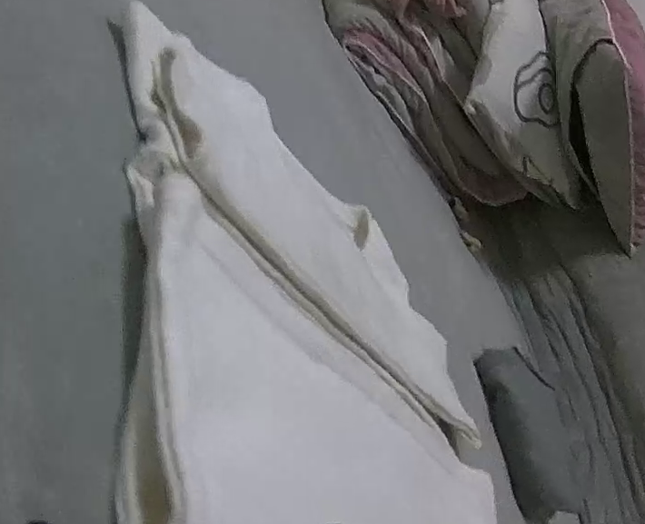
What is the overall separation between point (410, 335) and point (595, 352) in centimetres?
69.2

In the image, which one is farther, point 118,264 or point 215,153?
point 215,153

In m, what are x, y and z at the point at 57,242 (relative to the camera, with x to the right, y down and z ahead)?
(-0.078, -0.007, 0.194)

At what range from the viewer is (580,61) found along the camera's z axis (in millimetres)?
1003

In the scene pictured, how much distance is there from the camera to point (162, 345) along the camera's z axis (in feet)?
0.635

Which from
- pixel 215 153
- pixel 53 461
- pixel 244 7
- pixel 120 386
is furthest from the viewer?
pixel 244 7

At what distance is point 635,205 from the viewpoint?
1078mm

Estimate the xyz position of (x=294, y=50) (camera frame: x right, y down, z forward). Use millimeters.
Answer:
(-22, -221, 689)

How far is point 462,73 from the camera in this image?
1109 mm

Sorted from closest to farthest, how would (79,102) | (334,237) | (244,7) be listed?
(79,102) < (334,237) < (244,7)

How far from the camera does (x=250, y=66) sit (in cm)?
49.7

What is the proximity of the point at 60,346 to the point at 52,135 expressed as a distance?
0.084m

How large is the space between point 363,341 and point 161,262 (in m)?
0.179

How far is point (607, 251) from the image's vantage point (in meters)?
1.163

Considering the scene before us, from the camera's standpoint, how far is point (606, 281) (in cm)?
112.1

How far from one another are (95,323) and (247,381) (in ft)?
0.246

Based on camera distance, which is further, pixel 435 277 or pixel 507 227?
pixel 507 227

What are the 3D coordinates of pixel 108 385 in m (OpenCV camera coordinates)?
(-0.060, 0.034, 0.183)

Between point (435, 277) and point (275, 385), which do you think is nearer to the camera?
point (275, 385)

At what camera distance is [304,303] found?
33.5 centimetres

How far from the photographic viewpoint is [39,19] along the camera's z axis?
251 mm

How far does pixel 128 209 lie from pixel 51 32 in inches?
3.43

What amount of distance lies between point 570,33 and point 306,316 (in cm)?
92.6
